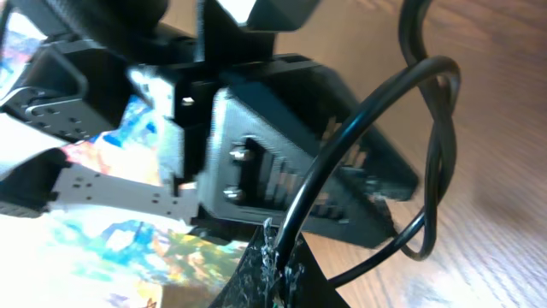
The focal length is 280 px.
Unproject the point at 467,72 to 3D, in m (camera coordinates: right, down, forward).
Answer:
(0.195, -0.080, 0.274)

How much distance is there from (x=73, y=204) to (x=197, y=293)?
1363mm

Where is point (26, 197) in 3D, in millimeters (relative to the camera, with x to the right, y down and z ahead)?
(-306, 55, 343)

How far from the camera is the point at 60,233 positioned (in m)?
1.22

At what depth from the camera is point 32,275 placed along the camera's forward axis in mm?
1293

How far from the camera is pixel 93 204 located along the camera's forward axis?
1.253 ft

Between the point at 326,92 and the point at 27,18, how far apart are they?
0.16 m

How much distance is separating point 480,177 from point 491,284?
8.5 cm

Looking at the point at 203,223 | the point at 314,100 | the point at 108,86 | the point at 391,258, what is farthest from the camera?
the point at 203,223

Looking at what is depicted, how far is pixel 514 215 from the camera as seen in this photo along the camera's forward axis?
0.688 feet

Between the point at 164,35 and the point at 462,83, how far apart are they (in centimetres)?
27.8

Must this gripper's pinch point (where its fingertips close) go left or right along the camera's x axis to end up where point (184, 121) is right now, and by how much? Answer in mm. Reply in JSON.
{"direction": "left", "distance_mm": 37}

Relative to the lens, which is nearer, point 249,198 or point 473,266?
point 249,198

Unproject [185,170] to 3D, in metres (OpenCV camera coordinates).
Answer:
(-0.040, 0.008, 0.131)

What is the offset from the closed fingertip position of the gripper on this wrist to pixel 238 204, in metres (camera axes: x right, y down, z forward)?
(-0.014, -0.012, 0.027)

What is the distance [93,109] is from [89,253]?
1.46m

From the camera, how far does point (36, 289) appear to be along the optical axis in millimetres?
1330

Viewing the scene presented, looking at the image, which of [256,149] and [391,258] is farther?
[391,258]

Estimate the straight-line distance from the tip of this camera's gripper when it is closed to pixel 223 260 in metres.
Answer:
1.53

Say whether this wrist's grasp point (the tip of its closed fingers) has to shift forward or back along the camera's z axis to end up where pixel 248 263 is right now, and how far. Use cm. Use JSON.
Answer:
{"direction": "back", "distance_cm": 2.6}

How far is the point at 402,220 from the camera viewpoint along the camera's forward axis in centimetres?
29.5

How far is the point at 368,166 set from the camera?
0.13m

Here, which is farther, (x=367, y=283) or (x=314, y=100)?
(x=367, y=283)

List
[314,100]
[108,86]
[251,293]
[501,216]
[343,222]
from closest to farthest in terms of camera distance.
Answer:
1. [251,293]
2. [343,222]
3. [314,100]
4. [108,86]
5. [501,216]

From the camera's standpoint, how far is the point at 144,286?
1455mm

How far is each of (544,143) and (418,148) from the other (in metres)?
0.10

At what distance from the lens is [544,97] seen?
0.21 m
